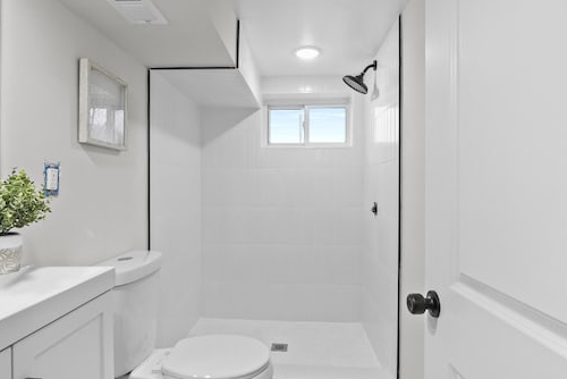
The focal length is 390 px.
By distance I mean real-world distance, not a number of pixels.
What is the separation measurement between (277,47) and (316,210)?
132 centimetres

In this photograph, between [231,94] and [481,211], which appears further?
[231,94]

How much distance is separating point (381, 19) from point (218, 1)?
3.16ft

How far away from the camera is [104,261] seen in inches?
66.0

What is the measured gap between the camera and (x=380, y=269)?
8.26 feet

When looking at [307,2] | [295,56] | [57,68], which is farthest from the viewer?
[295,56]

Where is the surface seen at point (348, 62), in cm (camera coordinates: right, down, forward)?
(48, -93, 288)

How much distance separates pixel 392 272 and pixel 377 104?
1126 millimetres

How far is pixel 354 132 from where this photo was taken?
3.19 m

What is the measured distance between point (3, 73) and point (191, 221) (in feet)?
6.27

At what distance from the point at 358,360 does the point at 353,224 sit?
3.48ft

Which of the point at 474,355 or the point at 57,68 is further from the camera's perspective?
the point at 57,68

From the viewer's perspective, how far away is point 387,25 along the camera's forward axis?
87.7 inches

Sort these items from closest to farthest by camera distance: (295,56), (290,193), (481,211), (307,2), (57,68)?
(481,211), (57,68), (307,2), (295,56), (290,193)

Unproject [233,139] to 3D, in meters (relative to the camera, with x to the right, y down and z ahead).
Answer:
(-0.42, -0.42, 3.24)

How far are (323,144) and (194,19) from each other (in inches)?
74.5

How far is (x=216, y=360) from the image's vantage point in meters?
1.63

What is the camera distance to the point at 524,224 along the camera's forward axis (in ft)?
1.84

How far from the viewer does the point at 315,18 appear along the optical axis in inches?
84.3

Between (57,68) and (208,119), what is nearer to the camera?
(57,68)

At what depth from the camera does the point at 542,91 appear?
0.52 m

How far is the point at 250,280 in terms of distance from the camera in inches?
128

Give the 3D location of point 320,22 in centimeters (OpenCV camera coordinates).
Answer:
(20, -93, 218)
